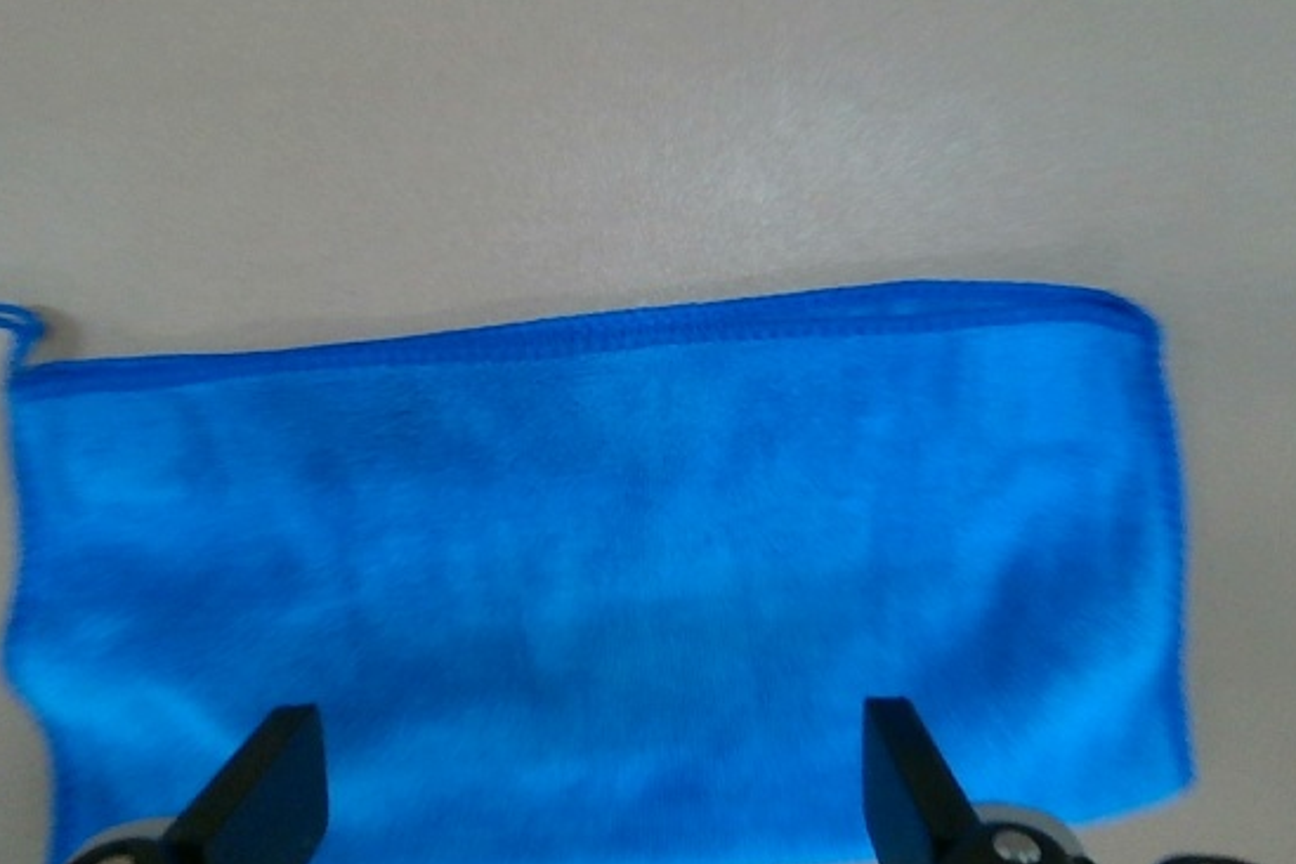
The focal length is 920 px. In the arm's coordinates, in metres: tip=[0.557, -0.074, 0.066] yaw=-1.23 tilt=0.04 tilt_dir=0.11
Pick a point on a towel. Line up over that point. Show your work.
Towel: at (588, 572)
Where the gripper would land: (607, 599)
Offset right in the image ≈ -0.005 m
Offset up in the image ≈ 0.007 m
Image right, in the arm's axes = (cos(yaw), sin(yaw)) = (cos(-1.23), sin(-1.23)) = (0.334, -0.942)
Image up, in the arm's axes = (-sin(yaw), cos(yaw)) = (0.942, 0.334)
Move = offset right * image right + offset up * image up = -0.005 * (0.334, -0.942) + 0.007 * (0.942, 0.334) = (0.005, 0.007) m
New position = tip + move = (0.557, -0.074) + (0.005, 0.007) = (0.562, -0.067) m
Distance to move = sqrt(0.005^2 + 0.007^2) = 0.009 m
Lined up already (within 0.02 m)? 0.009 < 0.02, so yes
